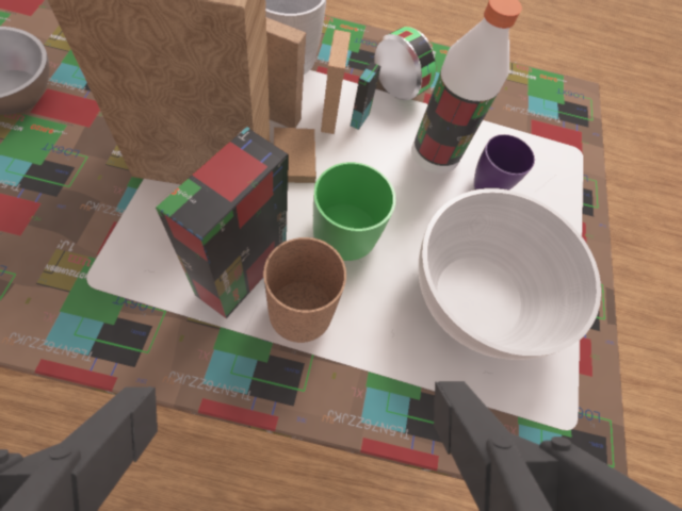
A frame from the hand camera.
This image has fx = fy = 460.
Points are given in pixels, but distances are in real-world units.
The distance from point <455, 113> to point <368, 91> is 0.111m.
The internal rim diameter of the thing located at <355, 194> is 0.078m.
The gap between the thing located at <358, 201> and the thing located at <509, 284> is 0.037m.
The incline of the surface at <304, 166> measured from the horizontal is 0 deg.
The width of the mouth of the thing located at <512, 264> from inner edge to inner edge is 0.165m.
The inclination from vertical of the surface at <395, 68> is 0 deg.
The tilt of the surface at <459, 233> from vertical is 31 deg.
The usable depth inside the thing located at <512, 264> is 0.080m.
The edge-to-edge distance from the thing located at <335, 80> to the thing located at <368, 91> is 0.018m.
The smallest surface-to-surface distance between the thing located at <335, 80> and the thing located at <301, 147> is 0.010m.
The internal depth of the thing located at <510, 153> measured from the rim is 0.062m.
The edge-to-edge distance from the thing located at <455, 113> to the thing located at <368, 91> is 0.069m.
